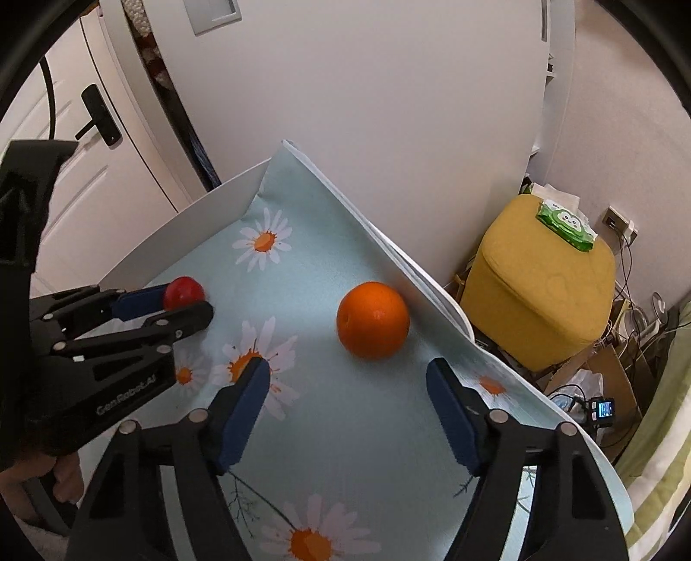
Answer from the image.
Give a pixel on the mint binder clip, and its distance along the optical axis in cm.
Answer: not in frame
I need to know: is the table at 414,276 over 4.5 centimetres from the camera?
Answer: yes
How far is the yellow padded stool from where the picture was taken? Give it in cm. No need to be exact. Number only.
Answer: 49
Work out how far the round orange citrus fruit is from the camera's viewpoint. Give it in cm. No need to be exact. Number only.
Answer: 11
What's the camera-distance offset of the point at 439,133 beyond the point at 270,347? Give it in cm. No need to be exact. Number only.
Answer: 23
